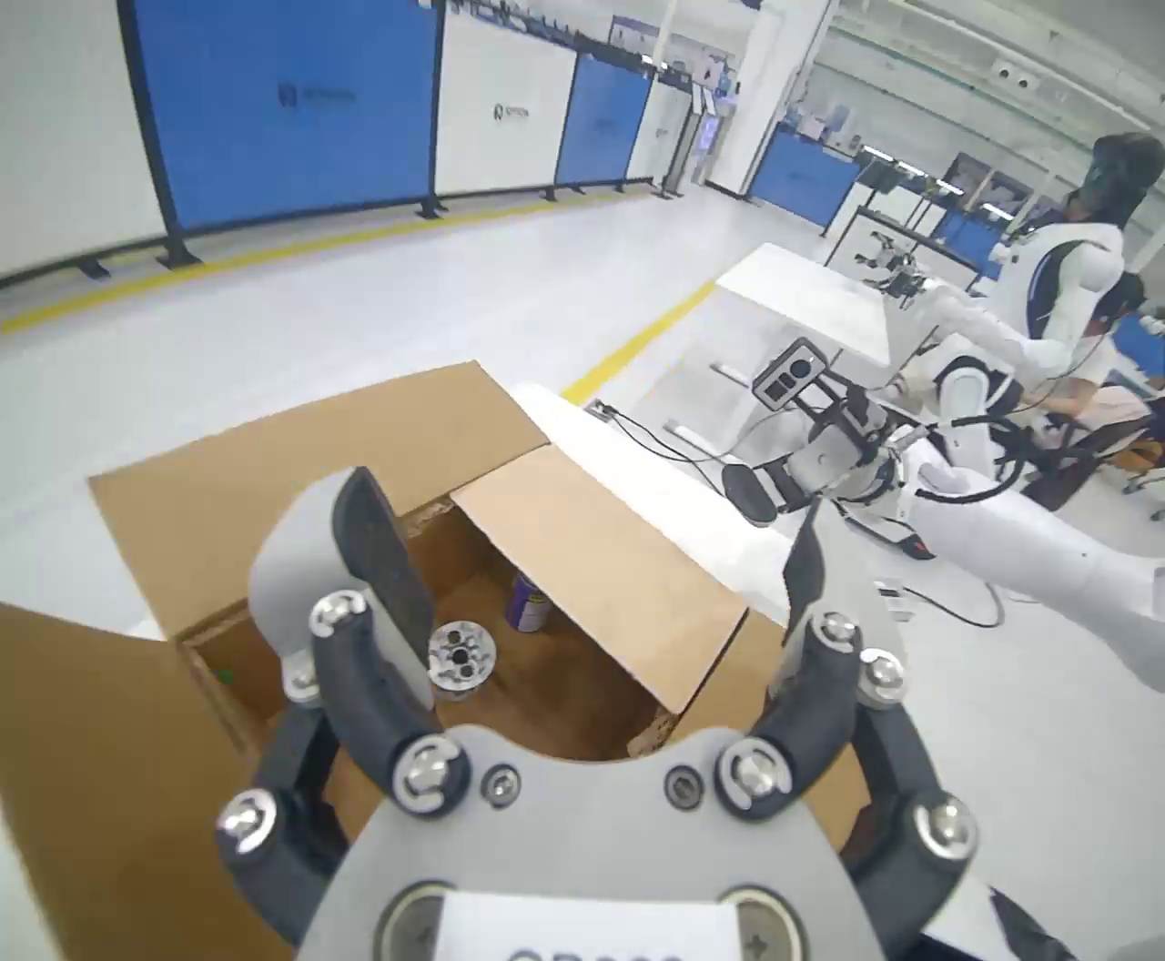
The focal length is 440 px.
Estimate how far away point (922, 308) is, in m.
1.136
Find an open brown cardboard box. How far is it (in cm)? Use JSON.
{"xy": [274, 436], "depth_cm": 31.5}
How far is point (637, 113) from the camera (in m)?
3.819
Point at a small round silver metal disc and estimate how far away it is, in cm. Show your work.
Pixel: (462, 654)
Edges: (463, 621), (463, 697)
Size in the image = 697 - 621 = 76 px
True size ≈ 6.7 cm
Distance from the camera = focal length × true size / size in the image = 440 × 6.7 / 76 = 38.8 cm
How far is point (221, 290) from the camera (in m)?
1.711
